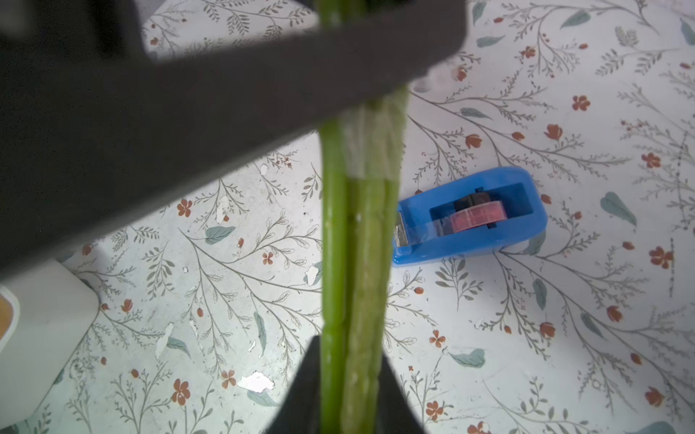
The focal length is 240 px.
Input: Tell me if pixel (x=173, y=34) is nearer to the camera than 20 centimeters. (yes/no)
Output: No
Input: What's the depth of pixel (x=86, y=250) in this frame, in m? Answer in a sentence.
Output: The distance between the lens and pixel (x=86, y=250) is 0.265 meters.
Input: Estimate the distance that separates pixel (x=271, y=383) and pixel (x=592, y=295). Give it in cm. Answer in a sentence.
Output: Pixel (x=271, y=383) and pixel (x=592, y=295) are 28.1 centimeters apart.
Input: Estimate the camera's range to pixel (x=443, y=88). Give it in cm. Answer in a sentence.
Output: Pixel (x=443, y=88) appears at a camera distance of 25.8 centimeters.
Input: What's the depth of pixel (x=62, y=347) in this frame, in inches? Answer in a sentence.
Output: Pixel (x=62, y=347) appears at a camera distance of 9.0 inches.
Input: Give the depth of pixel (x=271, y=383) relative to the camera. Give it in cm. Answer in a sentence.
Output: Looking through the camera, pixel (x=271, y=383) is about 21.4 centimeters away.
